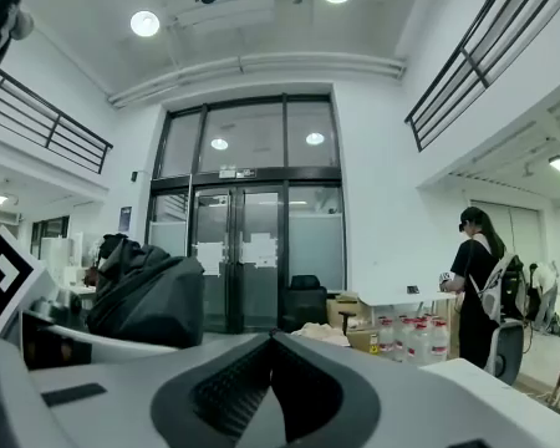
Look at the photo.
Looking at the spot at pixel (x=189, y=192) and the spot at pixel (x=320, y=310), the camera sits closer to the spot at pixel (x=320, y=310).
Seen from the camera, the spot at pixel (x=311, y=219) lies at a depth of 2.98 m.
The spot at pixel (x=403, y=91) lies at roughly 3.00 m from the camera.
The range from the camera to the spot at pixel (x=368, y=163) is 2.78 m.
